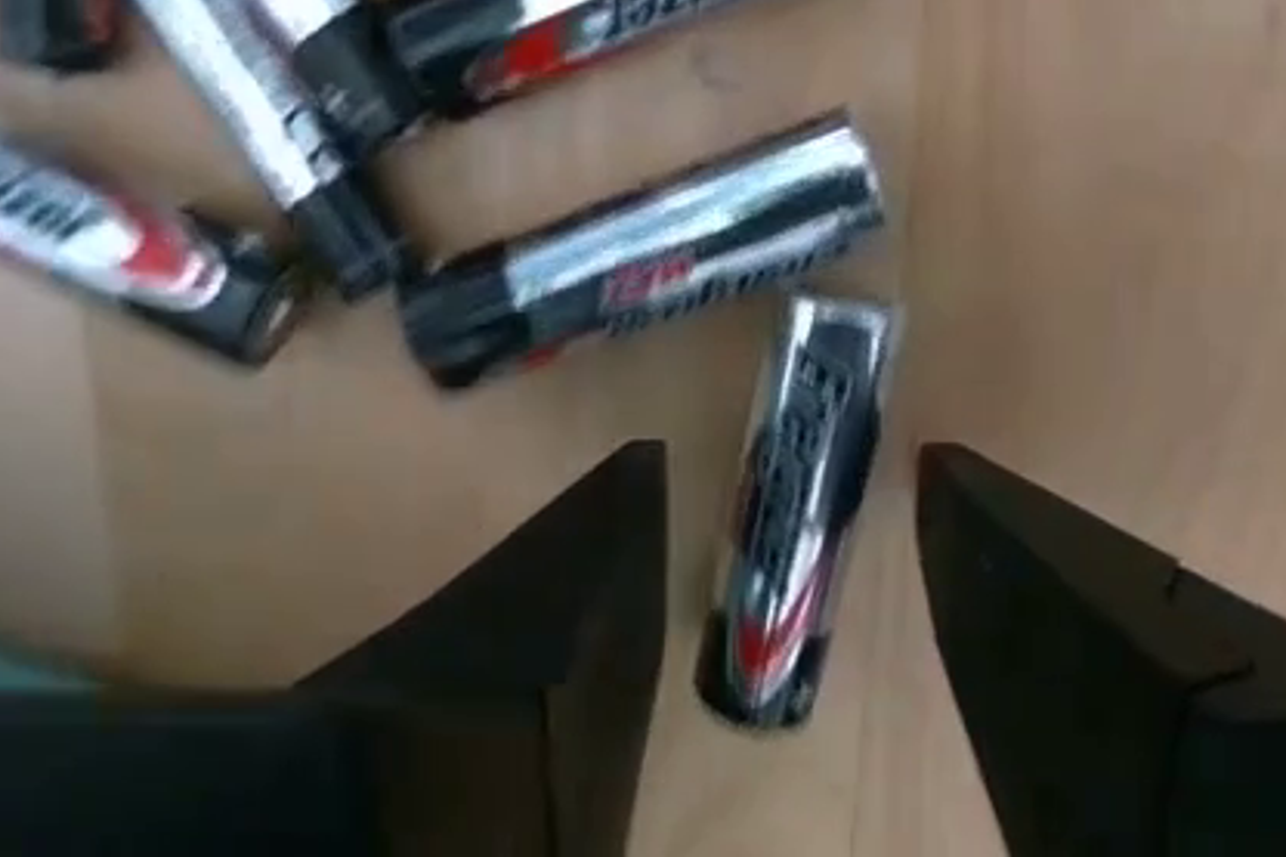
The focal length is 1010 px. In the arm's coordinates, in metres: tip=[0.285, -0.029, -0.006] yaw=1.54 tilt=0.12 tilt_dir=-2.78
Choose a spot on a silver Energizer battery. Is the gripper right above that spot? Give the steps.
Silver Energizer battery: pixel (820, 394)
Going straight down, the gripper lands at: (815, 486)
Error right in the image ≈ 0.001 m
Error up in the image ≈ 0.013 m
Image right, in the arm's axes = (cos(yaw), sin(yaw)) = (cos(1.54), sin(1.54)) = (0.031, 1.000)
Image up, in the arm's axes = (-sin(yaw), cos(yaw)) = (-1.000, 0.031)
Move = error right * image right + error up * image up = 0.001 * (0.031, 1.000) + 0.013 * (-1.000, 0.031) = (-0.013, 0.001) m
Goal = tip + move = (0.285, -0.029) + (-0.013, 0.001) = (0.272, -0.028) m
Length of the move = sqrt((-0.013)^2 + 0.001^2) = 0.013 m
Lined up (within 0.02 m)? 0.013 < 0.02, so yes
